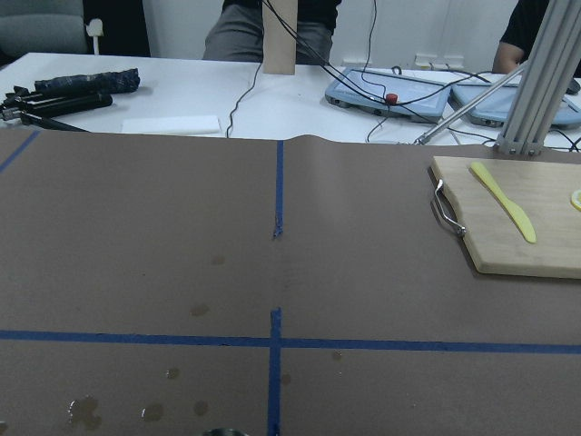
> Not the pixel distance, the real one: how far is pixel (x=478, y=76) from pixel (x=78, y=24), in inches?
about 73.9 in
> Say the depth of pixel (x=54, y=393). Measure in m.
about 0.349 m
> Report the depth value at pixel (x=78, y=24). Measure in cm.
about 206.7 cm
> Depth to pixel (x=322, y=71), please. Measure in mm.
about 1281 mm
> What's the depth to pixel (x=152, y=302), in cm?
about 43.0 cm
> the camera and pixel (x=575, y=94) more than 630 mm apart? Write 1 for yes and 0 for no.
1
